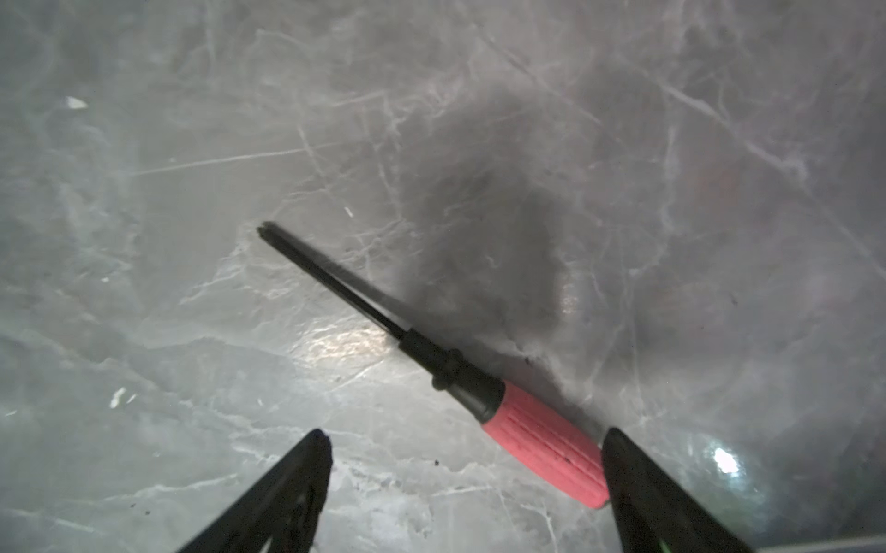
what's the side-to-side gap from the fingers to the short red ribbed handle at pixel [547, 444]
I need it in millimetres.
It comes to 32 mm right.
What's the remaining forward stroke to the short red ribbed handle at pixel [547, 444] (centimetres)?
Roughly 1.0 cm.
